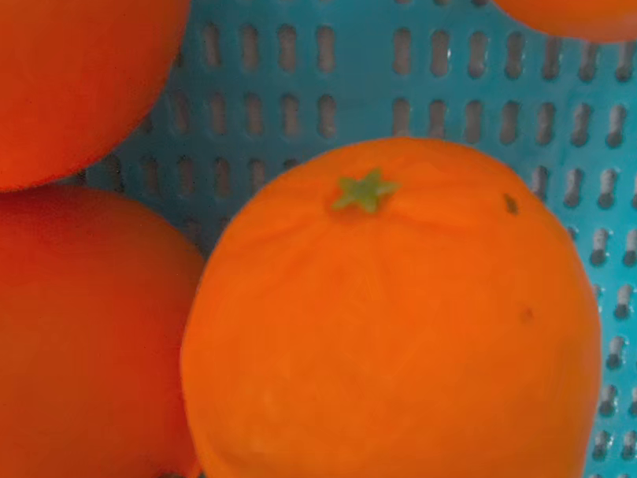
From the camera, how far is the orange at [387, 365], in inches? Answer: About 3.1 inches
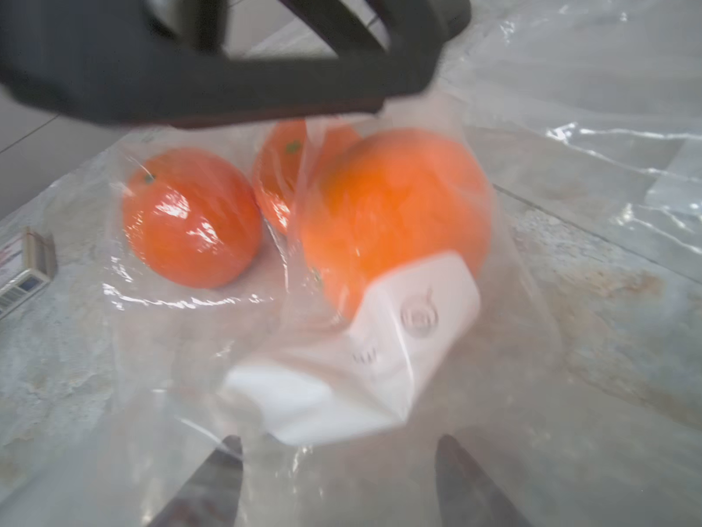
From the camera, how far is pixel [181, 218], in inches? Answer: About 6.1 inches
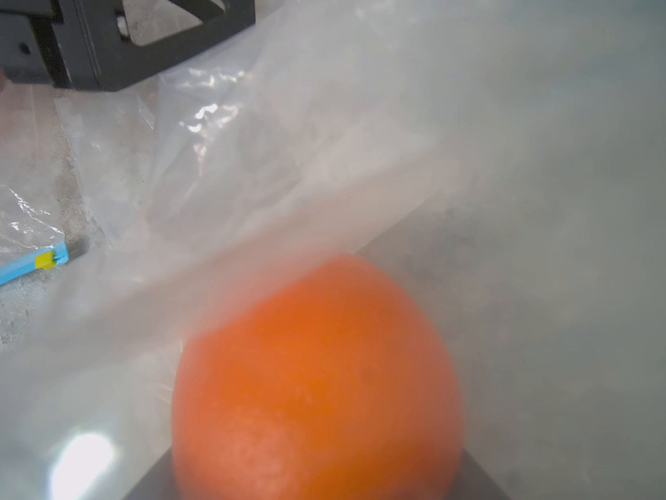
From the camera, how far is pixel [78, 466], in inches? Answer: About 6.7 inches
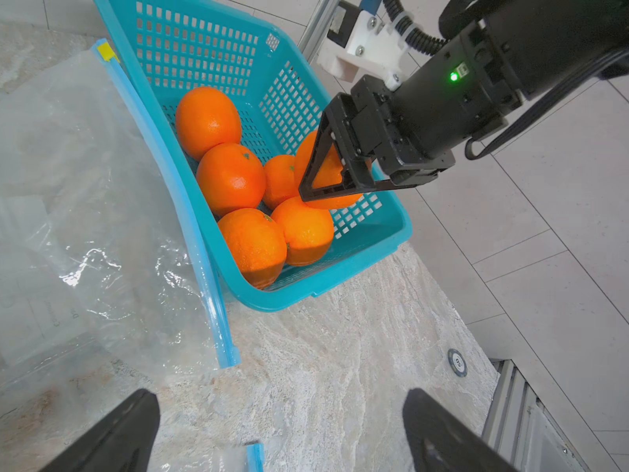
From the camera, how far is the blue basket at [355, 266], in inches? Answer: About 9.9 inches
